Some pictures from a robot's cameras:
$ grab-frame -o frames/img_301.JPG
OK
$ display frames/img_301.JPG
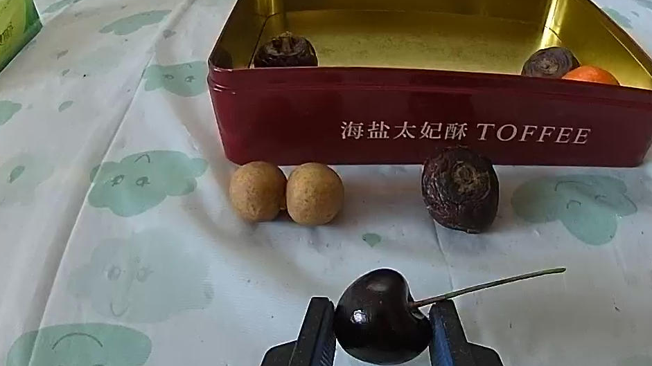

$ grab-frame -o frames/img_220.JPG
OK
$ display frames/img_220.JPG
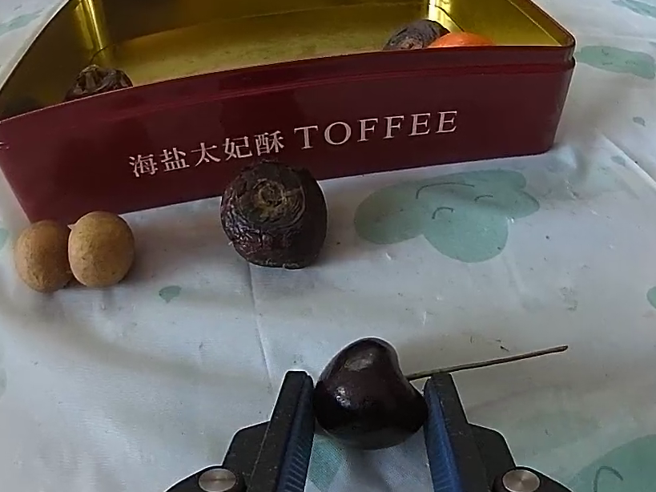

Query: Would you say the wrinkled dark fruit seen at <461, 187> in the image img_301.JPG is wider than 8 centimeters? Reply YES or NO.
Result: NO
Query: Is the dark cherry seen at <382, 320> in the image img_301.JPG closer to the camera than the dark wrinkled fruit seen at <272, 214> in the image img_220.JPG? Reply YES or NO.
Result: YES
